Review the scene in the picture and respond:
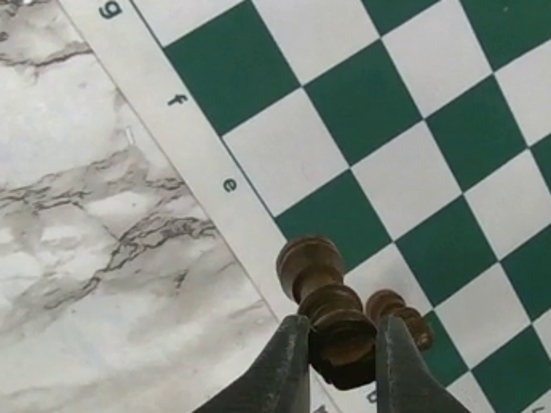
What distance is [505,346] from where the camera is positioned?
0.308m

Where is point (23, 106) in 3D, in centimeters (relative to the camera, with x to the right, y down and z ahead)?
(-8.4, -3.4, 25.2)

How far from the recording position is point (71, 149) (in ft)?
0.846

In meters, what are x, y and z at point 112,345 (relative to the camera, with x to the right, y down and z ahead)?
(-0.060, 0.053, 0.272)

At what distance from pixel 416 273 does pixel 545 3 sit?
127mm

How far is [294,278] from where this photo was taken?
0.175 meters

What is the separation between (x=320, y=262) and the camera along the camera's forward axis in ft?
0.566

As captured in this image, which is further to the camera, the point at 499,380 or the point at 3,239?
the point at 499,380

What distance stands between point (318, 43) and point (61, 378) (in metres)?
0.159

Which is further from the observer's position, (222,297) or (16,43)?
(222,297)

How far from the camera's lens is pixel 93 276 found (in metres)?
0.266

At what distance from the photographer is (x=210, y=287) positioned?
0.276 meters

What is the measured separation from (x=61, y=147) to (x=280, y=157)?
0.255ft

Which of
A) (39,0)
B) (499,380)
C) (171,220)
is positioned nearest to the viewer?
(39,0)

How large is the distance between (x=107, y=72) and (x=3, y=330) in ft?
0.328

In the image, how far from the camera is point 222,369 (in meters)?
0.282

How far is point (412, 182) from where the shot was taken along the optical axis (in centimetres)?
28.5

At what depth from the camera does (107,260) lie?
0.266 meters

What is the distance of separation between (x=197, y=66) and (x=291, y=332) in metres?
0.154

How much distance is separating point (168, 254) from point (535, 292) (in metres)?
0.166

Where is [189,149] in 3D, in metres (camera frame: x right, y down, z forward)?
(-0.031, -0.021, 0.265)

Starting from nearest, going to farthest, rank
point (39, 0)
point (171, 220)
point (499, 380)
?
point (39, 0), point (171, 220), point (499, 380)
